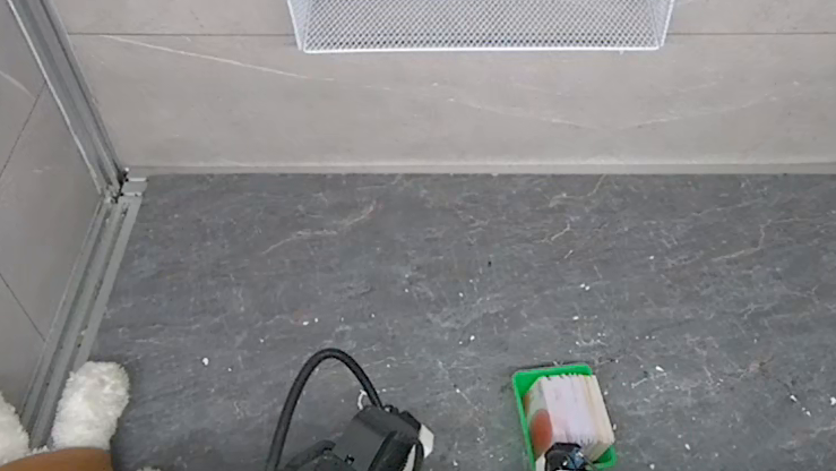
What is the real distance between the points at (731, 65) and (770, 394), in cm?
44.3
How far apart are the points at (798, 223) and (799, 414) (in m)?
0.311
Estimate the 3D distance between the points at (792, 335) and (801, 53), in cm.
37.9
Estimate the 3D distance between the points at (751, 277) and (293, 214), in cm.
64.5
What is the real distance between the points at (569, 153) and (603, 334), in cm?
32.0
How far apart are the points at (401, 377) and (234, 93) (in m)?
0.471
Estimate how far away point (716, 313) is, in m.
1.077
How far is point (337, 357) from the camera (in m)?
0.808
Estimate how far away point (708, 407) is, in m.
0.990
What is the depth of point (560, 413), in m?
0.928
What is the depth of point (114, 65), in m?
1.115
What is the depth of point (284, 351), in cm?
104.1
